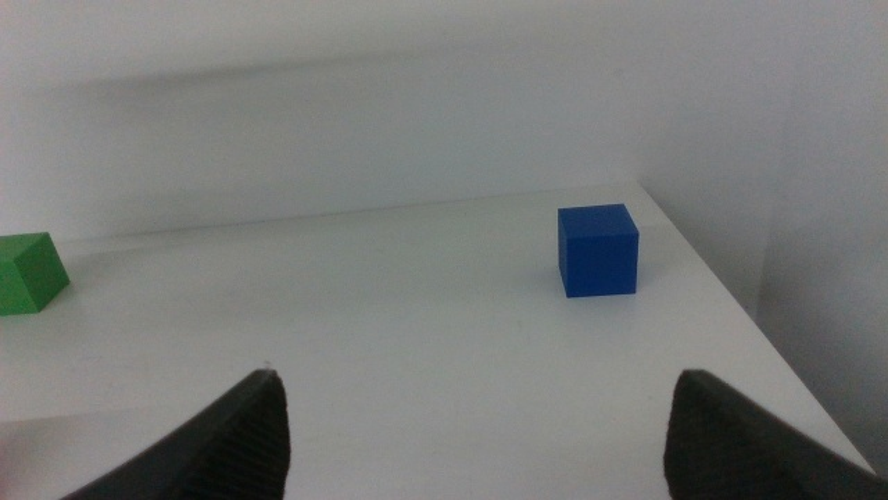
Query: Which is at a greater distance from the camera, the blue cube near (x=598, y=250) or the green cube near (x=28, y=272)?
Result: Probably the green cube.
Query: Measure the width of the blue cube near (x=598, y=250) from the image. Round it.
Result: Approximately 6 cm.
